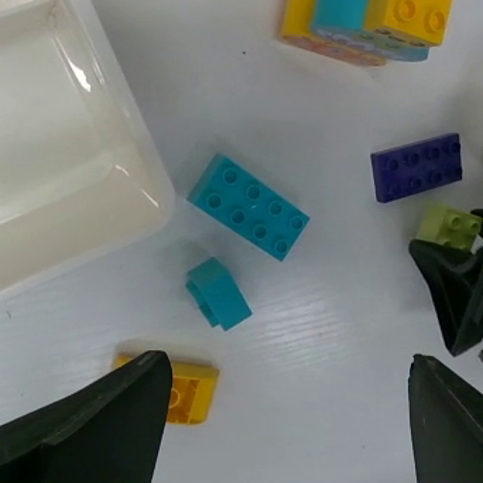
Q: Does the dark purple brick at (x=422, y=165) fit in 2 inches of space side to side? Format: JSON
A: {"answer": true}
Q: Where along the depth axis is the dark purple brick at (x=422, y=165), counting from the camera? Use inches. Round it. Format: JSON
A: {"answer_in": 14}
